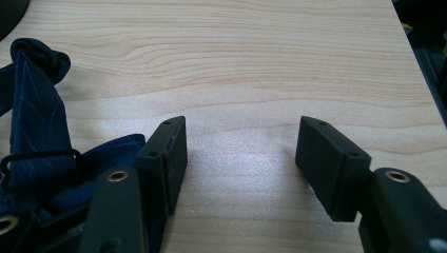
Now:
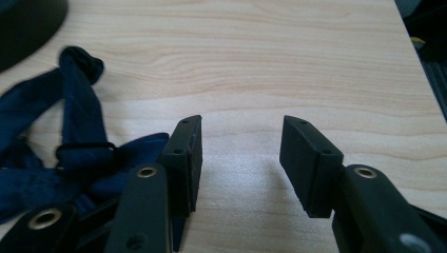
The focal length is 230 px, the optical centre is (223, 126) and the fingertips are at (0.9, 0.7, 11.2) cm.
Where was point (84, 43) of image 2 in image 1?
[49, 35]
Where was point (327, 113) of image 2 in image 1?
[315, 106]
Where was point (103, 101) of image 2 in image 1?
[69, 101]
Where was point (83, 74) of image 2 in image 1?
[41, 70]
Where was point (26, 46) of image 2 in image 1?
out of view
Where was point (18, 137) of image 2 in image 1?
out of view
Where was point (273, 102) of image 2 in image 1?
[257, 96]
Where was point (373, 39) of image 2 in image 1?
[363, 25]
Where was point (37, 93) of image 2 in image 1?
out of view
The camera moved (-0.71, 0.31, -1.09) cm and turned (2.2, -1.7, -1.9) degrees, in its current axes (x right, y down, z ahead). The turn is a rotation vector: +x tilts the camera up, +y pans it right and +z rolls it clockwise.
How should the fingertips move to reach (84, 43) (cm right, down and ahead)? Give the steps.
Match in image 1: (49, 35)
Lens distortion: small
With the camera's turn undone = (49, 35) rotated by (-2.2, 1.7, 1.9) degrees = (65, 41)
Parallax in x = 65 - 84 = -19 px
Pixels from centre = 65 - 223 = -158 px
Depth = (focal length * move right - pixels from centre * move ahead) / parallax = (230 * (-0.71) - (-158) * (-1.09)) / (-19) = (-163.3 - 172.22) / (-19) = -335.52 / (-19) = 17.7 cm
Right of the camera = (x - centre x) * depth / focal length = (84 - 223) * 17.7 / 230 = -10.7 cm
Down from the camera = (y - centre y) * depth / focal length = (43 - 126) * 17.7 / 230 = -6.4 cm
From the fingertips = (right, down, depth) - fingertips = (-10.7, -6.4, 17.7) - (0.9, 0.7, 11.2) = (-11.6, -7.1, 6.5) cm
Between the fingers? no
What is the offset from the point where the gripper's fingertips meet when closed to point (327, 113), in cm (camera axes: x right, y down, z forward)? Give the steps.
Match in image 1: (315, 106)
Lens distortion: small
With the camera's turn undone = (315, 106) rotated by (-2.2, 1.7, 1.9) degrees = (323, 118)
Parallax in y = 118 - 113 = 5 px, too small to triangulate
Estimated depth ≈ 13.6 cm
Right of the camera = (x - centre x) * depth / focal length = (327 - 223) * 13.6 / 230 = 6.1 cm
Down from the camera = (y - centre y) * depth / focal length = (113 - 126) * 13.6 / 230 = -0.8 cm
From the fingertips = (right, down, depth) - fingertips = (6.1, -0.8, 13.6) - (0.9, 0.7, 11.2) = (5.2, -1.5, 2.4) cm
Between the fingers? no
